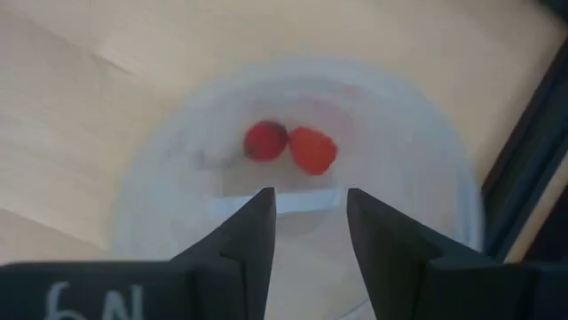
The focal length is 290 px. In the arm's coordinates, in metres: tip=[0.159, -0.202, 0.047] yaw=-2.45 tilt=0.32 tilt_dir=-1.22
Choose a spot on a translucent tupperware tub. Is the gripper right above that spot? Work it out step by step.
Translucent tupperware tub: at (192, 179)
Going straight down, the gripper lands at: (291, 186)
Offset right in the image ≈ -0.054 m
Offset up in the image ≈ 0.005 m
Image right, in the arm's axes = (cos(yaw), sin(yaw)) = (cos(-2.45), sin(-2.45)) = (-0.770, -0.638)
Image up, in the arm's axes = (-sin(yaw), cos(yaw)) = (0.638, -0.770)
Move = offset right × image right + offset up × image up = -0.054 × (-0.770, -0.638) + 0.005 × (0.638, -0.770) = (0.045, 0.031) m
Goal = tip + move = (0.159, -0.202) + (0.045, 0.031) = (0.204, -0.171) m
Distance to move = √(0.045² + 0.031²) = 0.055 m
Lined up (within 0.02 m)? 0.055 ≥ 0.02, so no
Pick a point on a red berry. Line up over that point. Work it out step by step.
Red berry: at (264, 141)
Going straight down, the gripper lands at: (291, 186)
Offset right in the image ≈ -0.015 m
Offset up in the image ≈ 0.024 m
Image right, in the arm's axes = (cos(yaw), sin(yaw)) = (cos(-2.45), sin(-2.45)) = (-0.770, -0.638)
Image up, in the arm's axes = (-sin(yaw), cos(yaw)) = (0.638, -0.770)
Move = offset right × image right + offset up × image up = -0.015 × (-0.770, -0.638) + 0.024 × (0.638, -0.770) = (0.027, -0.009) m
Goal = tip + move = (0.159, -0.202) + (0.027, -0.009) = (0.186, -0.211) m
Distance to move = √(0.027² + (-0.009)²) = 0.028 m
Lined up before the move (within 0.02 m)? 0.028 ≥ 0.02, so no
